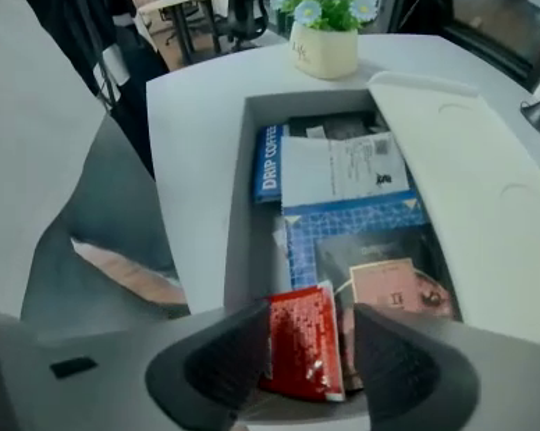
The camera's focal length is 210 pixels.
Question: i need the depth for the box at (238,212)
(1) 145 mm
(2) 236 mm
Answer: 1

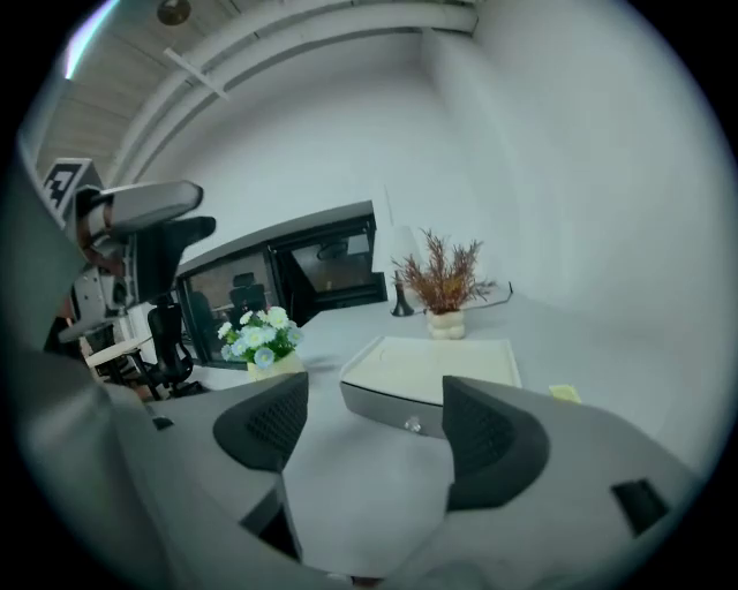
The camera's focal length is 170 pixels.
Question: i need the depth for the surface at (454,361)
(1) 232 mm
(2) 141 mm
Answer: 1

